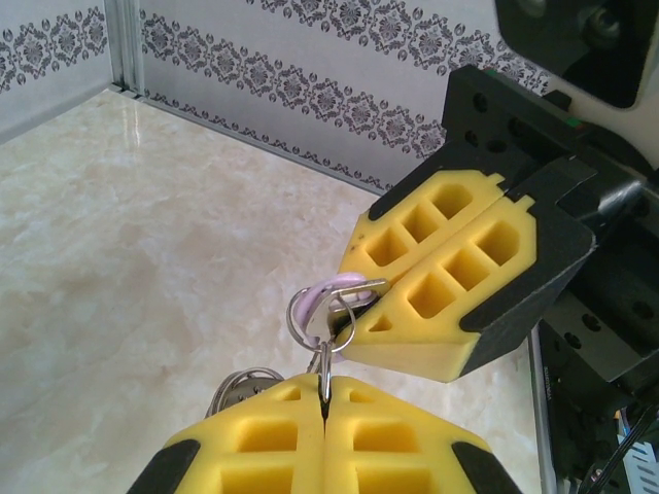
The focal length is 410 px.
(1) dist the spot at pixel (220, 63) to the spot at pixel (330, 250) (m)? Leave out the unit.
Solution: 0.385
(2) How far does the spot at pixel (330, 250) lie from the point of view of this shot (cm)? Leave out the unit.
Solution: 51.8
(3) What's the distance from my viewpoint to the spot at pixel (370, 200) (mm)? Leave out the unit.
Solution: 616
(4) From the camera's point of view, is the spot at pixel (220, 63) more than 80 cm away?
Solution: no
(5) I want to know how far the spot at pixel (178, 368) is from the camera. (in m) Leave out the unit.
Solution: 0.364
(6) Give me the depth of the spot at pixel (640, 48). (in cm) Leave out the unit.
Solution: 7.6
